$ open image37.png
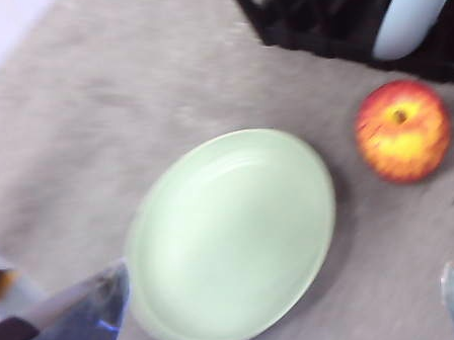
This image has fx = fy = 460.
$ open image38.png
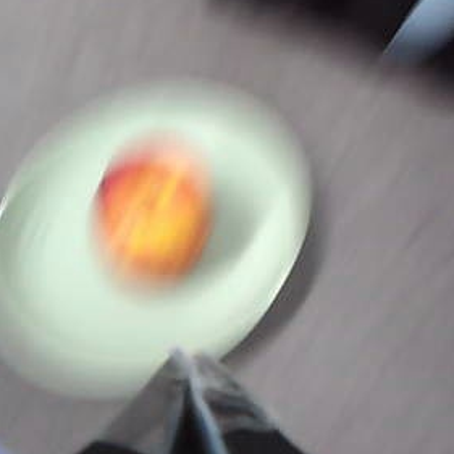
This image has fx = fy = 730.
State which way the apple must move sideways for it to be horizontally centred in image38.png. right
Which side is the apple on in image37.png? right
